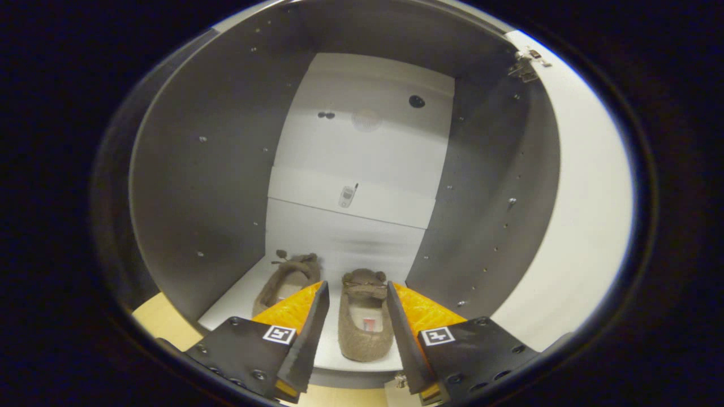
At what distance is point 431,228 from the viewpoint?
35.9cm

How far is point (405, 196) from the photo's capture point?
369mm

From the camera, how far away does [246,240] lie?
29.6 cm

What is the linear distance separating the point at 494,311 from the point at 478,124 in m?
0.311

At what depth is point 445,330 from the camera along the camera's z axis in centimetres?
6.4

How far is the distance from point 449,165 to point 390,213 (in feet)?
0.541

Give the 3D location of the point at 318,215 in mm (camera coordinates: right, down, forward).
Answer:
(-100, 10, 371)

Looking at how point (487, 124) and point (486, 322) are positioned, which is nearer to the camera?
point (486, 322)

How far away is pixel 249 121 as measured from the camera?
210 mm

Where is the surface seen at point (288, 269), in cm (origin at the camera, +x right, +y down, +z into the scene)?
(-12.6, 10.8, 26.4)

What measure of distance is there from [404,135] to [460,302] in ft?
1.175

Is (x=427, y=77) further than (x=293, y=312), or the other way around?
(x=427, y=77)

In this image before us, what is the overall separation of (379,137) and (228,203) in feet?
1.009

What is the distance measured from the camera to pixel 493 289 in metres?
0.152

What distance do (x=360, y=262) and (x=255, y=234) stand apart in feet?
0.779

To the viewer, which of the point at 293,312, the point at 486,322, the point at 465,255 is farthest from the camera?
the point at 465,255

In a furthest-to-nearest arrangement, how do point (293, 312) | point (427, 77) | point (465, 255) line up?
point (427, 77) > point (465, 255) > point (293, 312)

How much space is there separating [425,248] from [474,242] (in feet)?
0.510

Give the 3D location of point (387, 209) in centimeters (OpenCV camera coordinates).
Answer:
(4.1, -0.3, 37.2)

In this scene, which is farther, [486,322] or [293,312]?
[293,312]

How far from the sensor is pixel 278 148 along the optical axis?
340mm

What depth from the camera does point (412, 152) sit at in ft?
1.163

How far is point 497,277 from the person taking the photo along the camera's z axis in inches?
6.03
